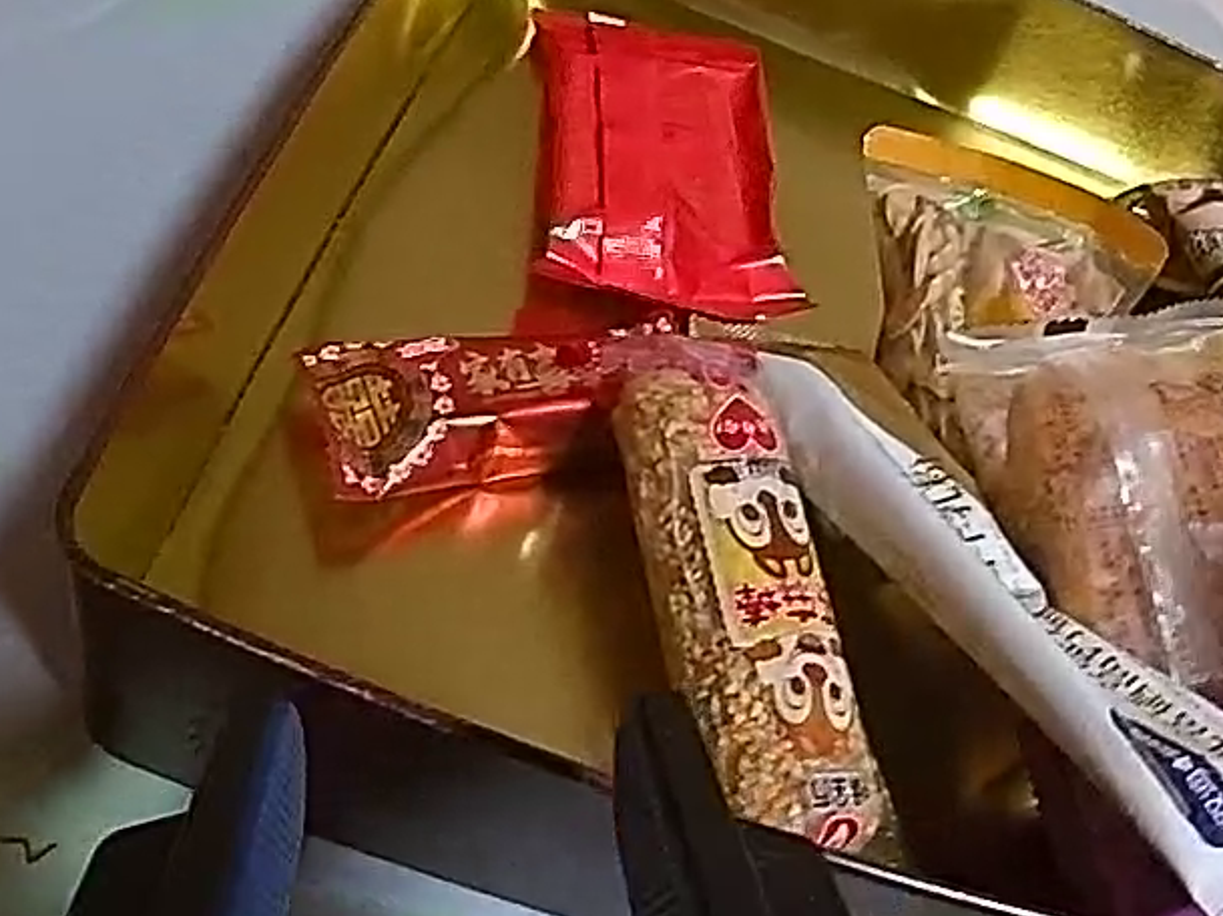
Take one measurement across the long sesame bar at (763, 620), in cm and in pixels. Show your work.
Real span ≈ 2.8 cm
Endpoints: (661, 650), (829, 601)
Span in the image = √((829 - 661)² + (650 - 601)²) = 175 px
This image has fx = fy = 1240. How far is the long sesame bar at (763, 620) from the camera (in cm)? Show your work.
Distance from the camera = focal length · real span / span in the image = 1240 · 2.8 / 175 = 19.8 cm
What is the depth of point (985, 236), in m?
0.253
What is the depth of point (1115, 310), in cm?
24.6
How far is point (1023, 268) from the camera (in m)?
0.249
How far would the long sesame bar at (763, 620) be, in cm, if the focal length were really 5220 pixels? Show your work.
Distance from the camera = focal length · real span / span in the image = 5220 · 2.8 / 175 = 83.5 cm
